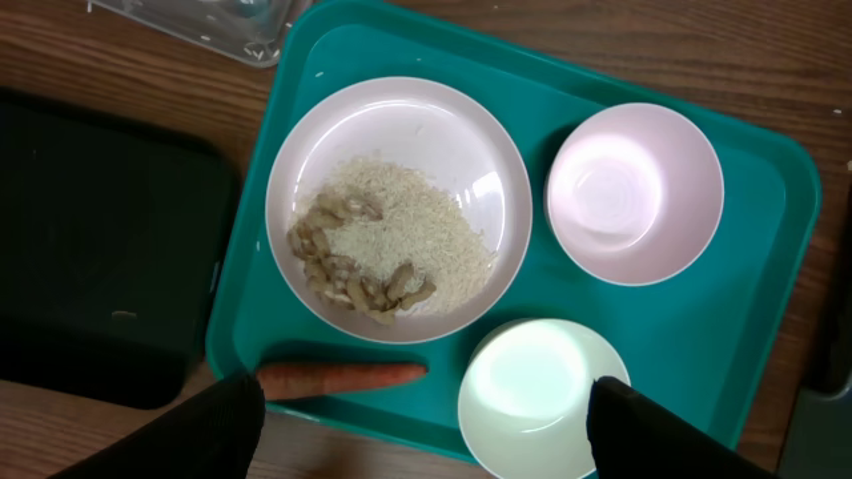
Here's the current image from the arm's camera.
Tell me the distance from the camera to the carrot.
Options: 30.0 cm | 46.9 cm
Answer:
30.0 cm
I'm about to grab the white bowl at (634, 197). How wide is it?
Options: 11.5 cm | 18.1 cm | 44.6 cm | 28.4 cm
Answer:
11.5 cm
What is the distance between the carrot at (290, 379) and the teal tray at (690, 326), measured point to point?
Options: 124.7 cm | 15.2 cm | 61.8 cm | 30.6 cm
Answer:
30.6 cm
